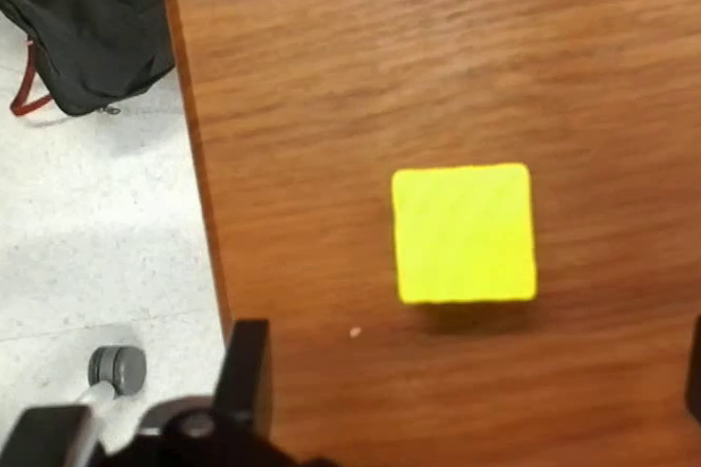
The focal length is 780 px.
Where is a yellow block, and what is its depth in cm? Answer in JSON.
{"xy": [460, 205], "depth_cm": 17.2}
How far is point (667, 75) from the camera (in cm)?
19.3
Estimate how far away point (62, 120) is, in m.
1.046
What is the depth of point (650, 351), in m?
0.197
